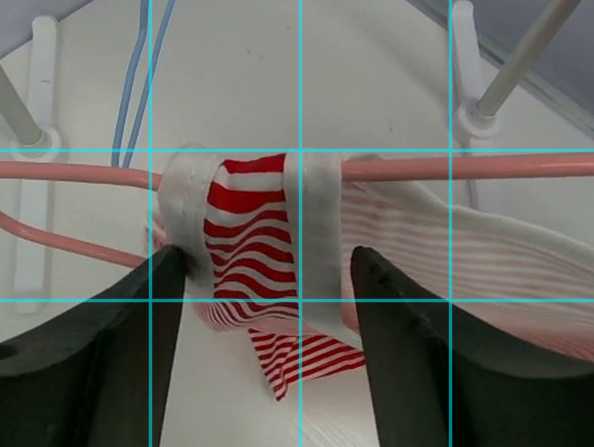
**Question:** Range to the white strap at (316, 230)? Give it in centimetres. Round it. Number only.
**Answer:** 14

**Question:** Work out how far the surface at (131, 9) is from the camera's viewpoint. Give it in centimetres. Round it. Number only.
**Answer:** 66

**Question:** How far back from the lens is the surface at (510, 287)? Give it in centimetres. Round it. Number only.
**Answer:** 17

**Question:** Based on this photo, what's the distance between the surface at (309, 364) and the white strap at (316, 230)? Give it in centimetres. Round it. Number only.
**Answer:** 40

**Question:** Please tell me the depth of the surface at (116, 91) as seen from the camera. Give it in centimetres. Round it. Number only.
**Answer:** 62

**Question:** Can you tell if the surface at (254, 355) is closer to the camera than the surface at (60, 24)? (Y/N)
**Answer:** Y

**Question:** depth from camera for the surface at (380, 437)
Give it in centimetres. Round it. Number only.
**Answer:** 12

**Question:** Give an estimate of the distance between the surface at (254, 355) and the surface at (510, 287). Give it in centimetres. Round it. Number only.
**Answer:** 39

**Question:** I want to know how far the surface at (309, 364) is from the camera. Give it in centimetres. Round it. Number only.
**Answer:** 52

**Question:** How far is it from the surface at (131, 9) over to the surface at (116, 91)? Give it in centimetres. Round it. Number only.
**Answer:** 13

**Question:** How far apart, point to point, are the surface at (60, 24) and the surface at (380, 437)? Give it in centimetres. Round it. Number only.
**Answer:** 69

